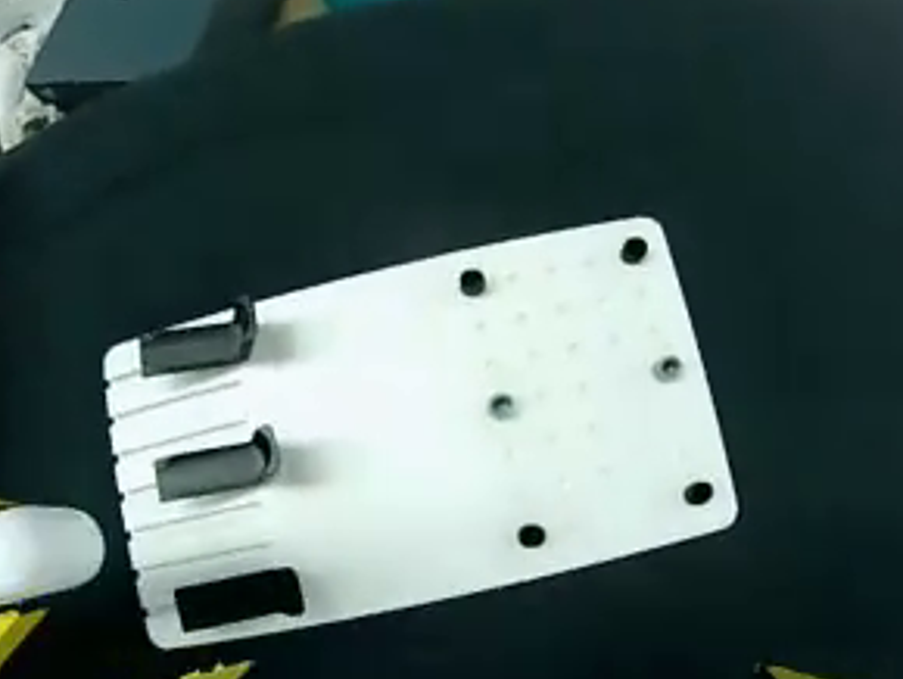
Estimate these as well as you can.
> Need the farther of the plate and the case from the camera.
The plate.
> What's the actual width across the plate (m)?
0.159 metres.
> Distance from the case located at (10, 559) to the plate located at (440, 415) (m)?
0.204 metres.
